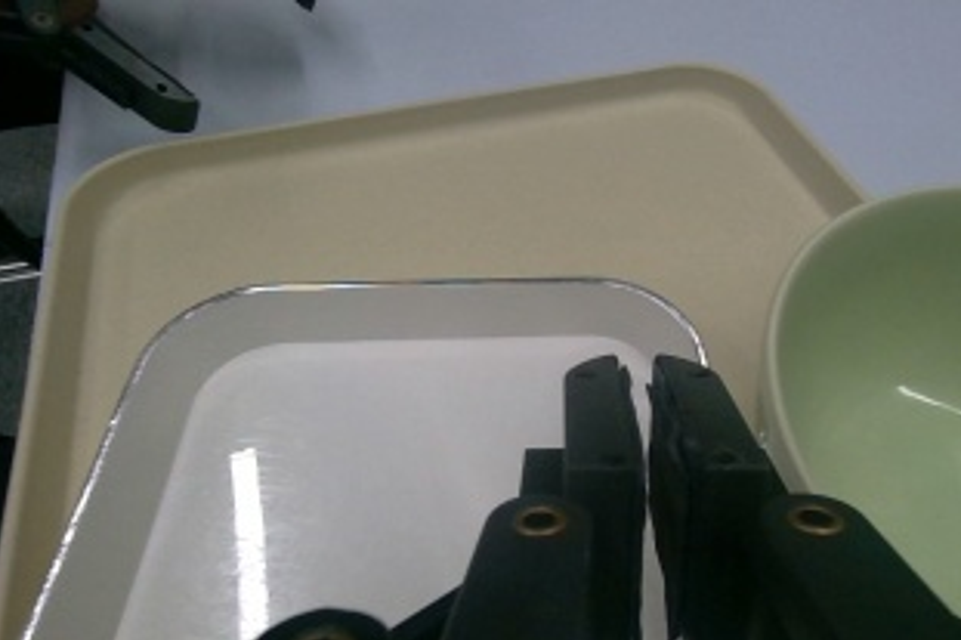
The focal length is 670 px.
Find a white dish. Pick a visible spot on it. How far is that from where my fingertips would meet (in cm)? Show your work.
Where the fingertips would meet: at (629, 410), depth ≈ 11.2 cm
White dish: at (335, 409), depth ≈ 19.1 cm
Ahead = object depth − fingertip depth = 19.1 − 11.2 = 7.9 cm
Right of the fingertips ≈ -7.8 cm
Down from the fingertips ≈ 0.5 cm
Distance = √(ahead² + right² + down²) = √(7.9² + (-7.8)² + 0.5²) = 11.1 cm
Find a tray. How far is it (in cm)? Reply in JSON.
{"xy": [644, 177], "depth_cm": 25.8}
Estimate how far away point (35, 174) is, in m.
1.207
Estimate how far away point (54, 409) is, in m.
0.181
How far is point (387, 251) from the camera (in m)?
0.230
